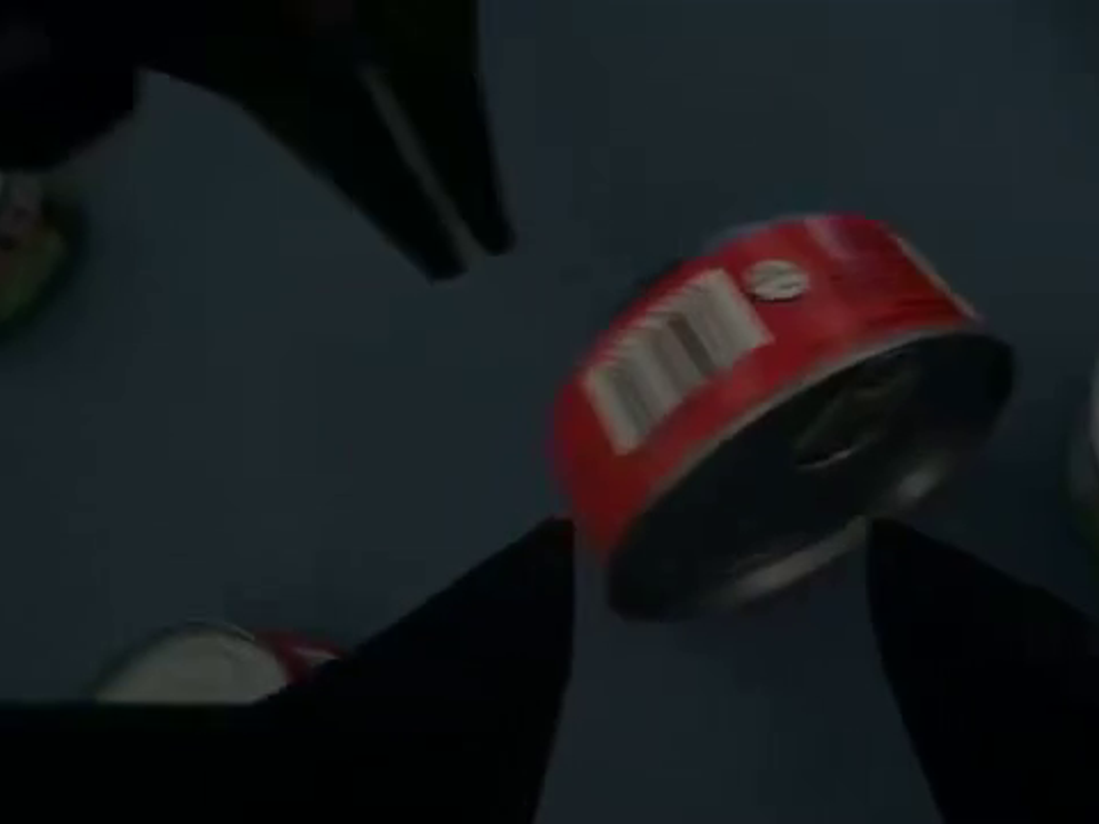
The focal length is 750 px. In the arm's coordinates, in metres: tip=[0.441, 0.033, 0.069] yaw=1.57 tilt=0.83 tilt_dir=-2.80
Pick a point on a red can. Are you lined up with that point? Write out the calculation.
Red can: at (772, 401)
Going straight down, the gripper lands at: (803, 617)
Error right in the picture ≈ 0.010 m (as if seen from straight overhead; perspective puts the point's pixel left of the landing spot)
Error up in the picture ≈ 0.017 m
Picture right, in the arm's axes = (cos(yaw), sin(yaw)) = (cos(1.57), sin(1.57)) = (0.001, 1.000)
Picture up, in the arm's axes = (-sin(yaw), cos(yaw)) = (-1.000, 0.001)
Move = error right * picture right + error up * picture up = 0.010 * (0.001, 1.000) + 0.017 * (-1.000, 0.001) = (-0.017, 0.010) m
New position = tip + move = (0.441, 0.033) + (-0.017, 0.010) = (0.424, 0.043) m
Length of the move = sqrt((-0.017)^2 + 0.010^2) = 0.01972 m
Lined up (within 0.02 m)? 0.01972 < 0.02, so yes
